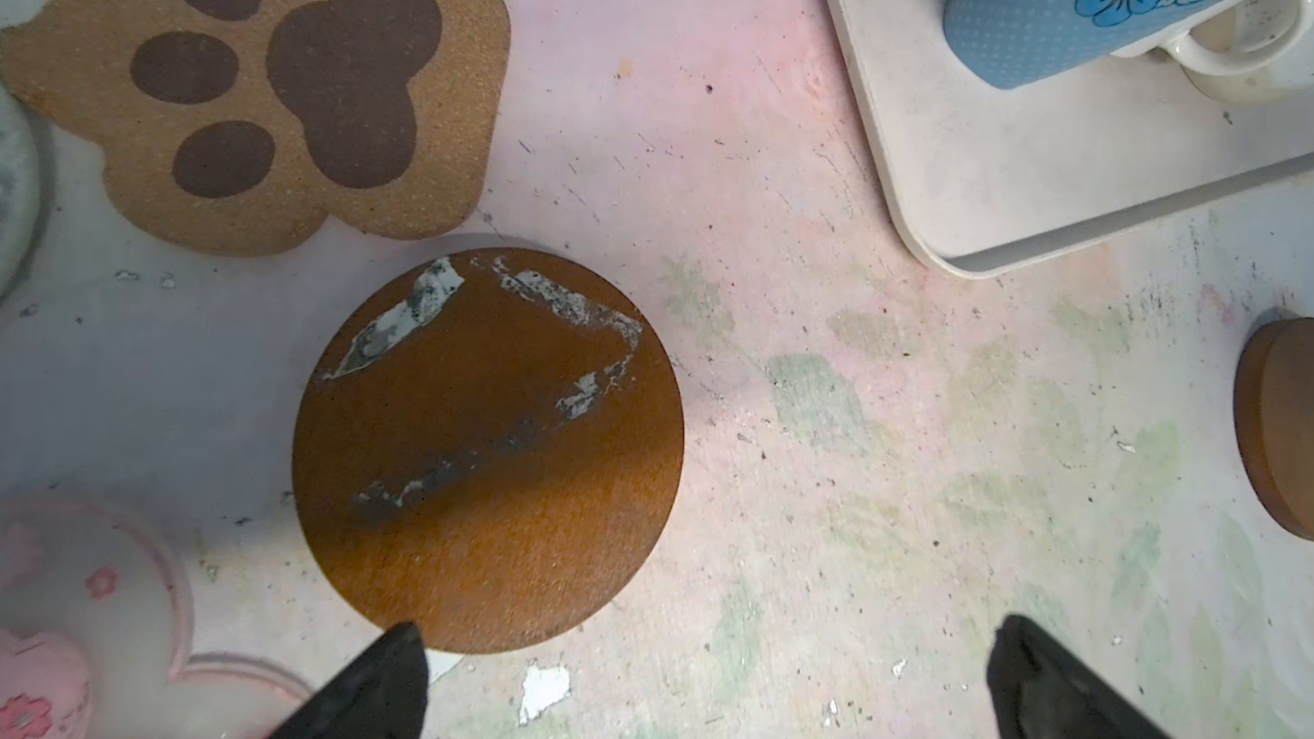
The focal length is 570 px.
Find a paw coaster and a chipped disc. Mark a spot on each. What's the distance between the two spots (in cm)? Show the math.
Paw coaster: at (274, 58), depth ≈ 17.0 cm
Chipped disc: at (490, 408), depth ≈ 17.2 cm
Offset across the image ≈ 11.5 cm
Depth offset = 17.2 − 17.0 = 0.2 cm
Total distance = √(offset across the image² + depth offset²) = √(11.5² + 0.2²) = 11.5 cm
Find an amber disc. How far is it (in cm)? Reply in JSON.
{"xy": [1306, 401], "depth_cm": 31.0}
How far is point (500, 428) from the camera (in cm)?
17.2
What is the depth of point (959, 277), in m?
0.251
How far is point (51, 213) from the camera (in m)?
0.151
